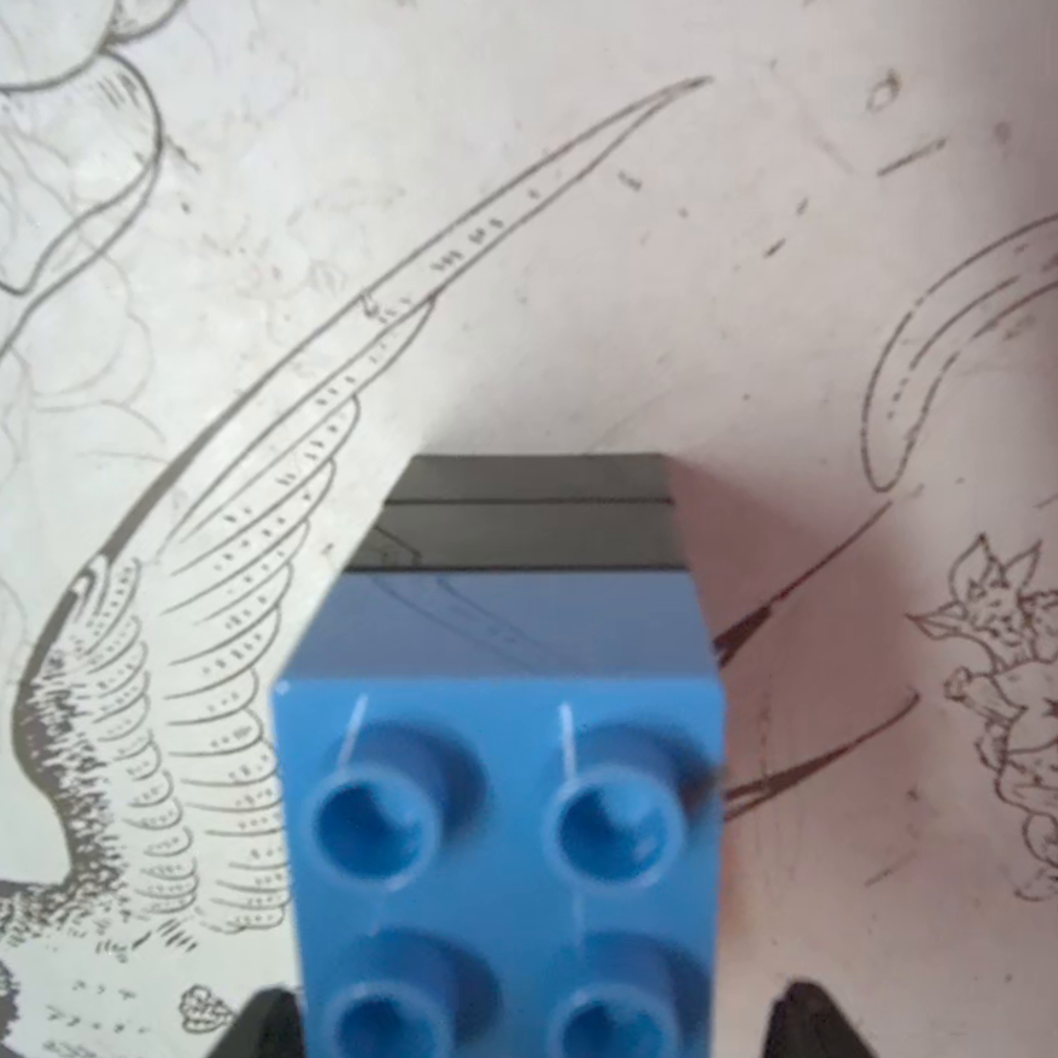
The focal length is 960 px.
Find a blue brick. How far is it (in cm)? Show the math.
Pixel: (496, 710)
Edges: (303, 969), (712, 969)
Size in the image = 712 - 303 = 409 px
Physical size ≈ 3.0 cm
Depth = focal length × physical size / size in the image = 960 × 3.0 / 409 = 7.0 cm
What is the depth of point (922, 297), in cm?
11.3
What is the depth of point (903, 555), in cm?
12.2
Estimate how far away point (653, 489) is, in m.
0.109
